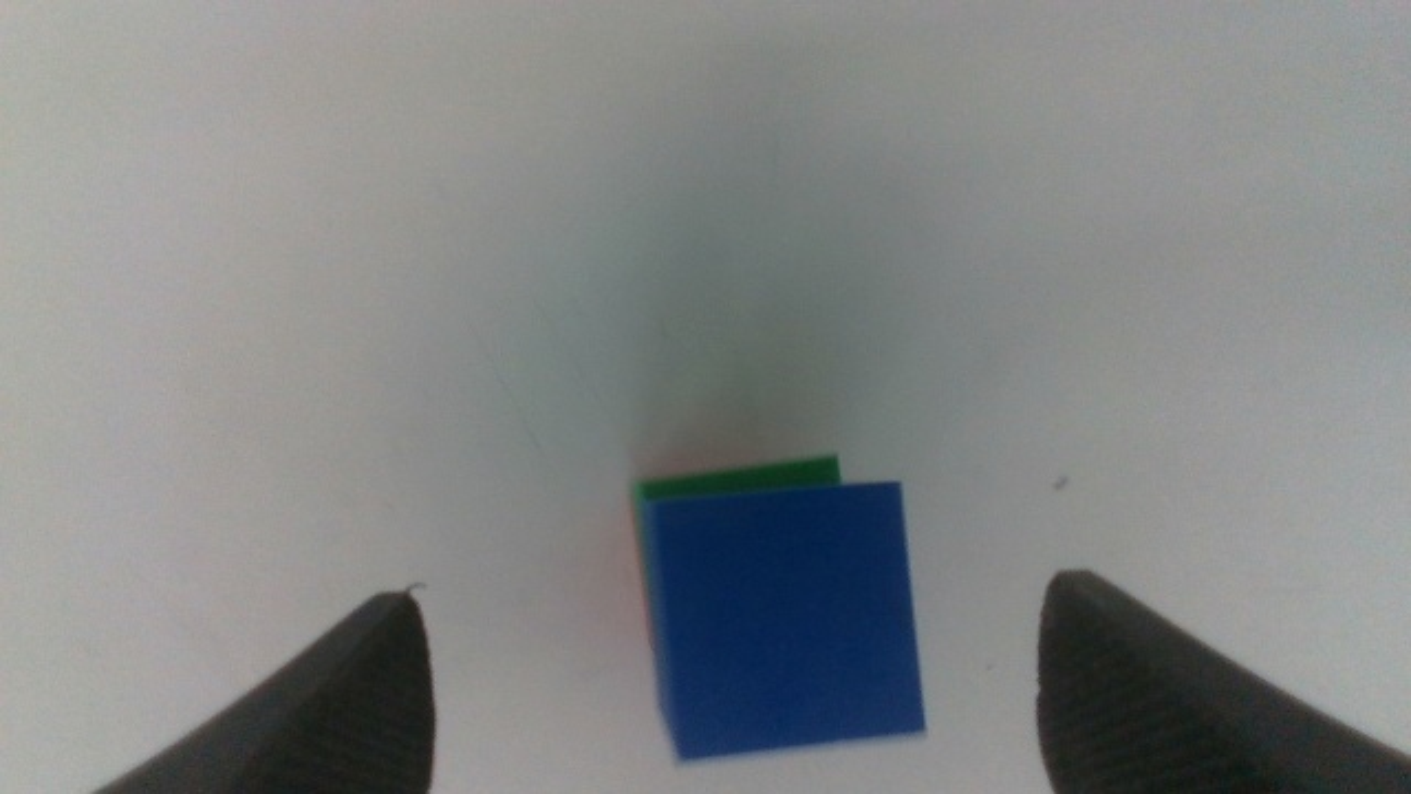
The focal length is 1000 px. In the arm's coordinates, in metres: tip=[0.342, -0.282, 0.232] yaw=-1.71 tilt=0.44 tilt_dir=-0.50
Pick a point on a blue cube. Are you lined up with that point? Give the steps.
Blue cube: pixel (785, 618)
Where the gripper would land: (659, 566)
Error right in the image ≈ 0.026 m
Error up in the image ≈ -0.012 m
Image right, in the arm's axes = (cos(yaw), sin(yaw)) = (cos(-1.71), sin(-1.71)) = (-0.139, -0.990)
Image up, in the arm's axes = (-sin(yaw), cos(yaw)) = (0.990, -0.139)
Move = error right · image right + error up · image up = 0.026 · (-0.139, -0.990) + (-0.012) · (0.990, -0.139) = (-0.015, -0.024) m
New position = tip + move = (0.342, -0.282) + (-0.015, -0.024) = (0.327, -0.306) m
Length of the move = √((-0.015)² + (-0.024)²) = 0.028 m
Lined up (within 0.02 m)? 0.028 ≥ 0.02, so no
